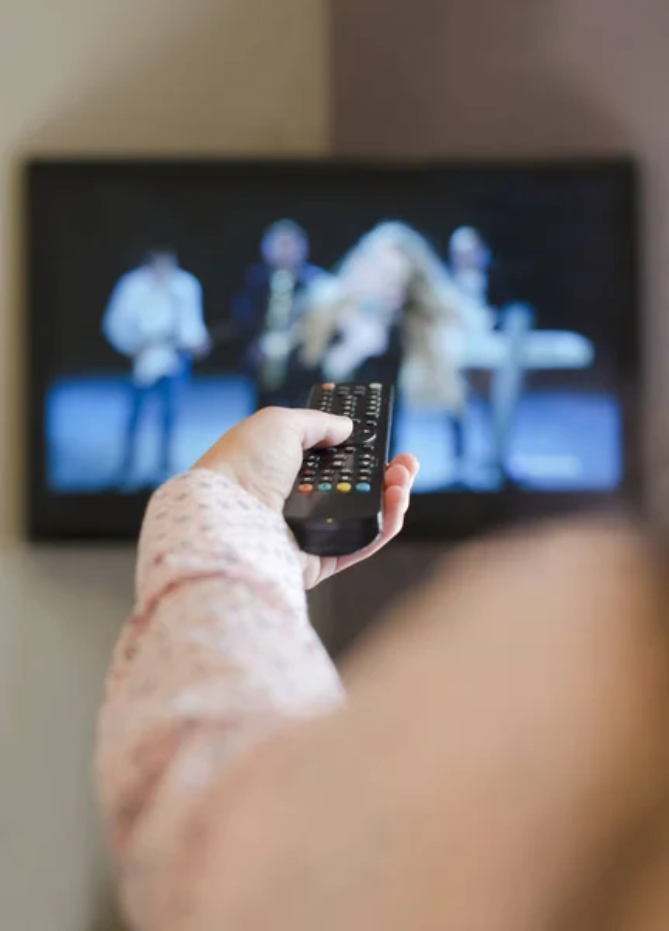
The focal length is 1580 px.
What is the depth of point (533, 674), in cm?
66.3
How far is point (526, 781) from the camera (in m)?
0.657
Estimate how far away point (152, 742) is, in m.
0.714
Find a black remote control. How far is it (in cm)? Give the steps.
Position in the image: (343, 474)
Edges: (323, 554), (365, 385)
Size in the image = √((365 − 323)² + (554 − 385)²) = 174 px
Actual size ≈ 10.0 cm
Distance = focal length × actual size ÷ size in the image = 1580 × 10.0 ÷ 174 = 90.8 cm
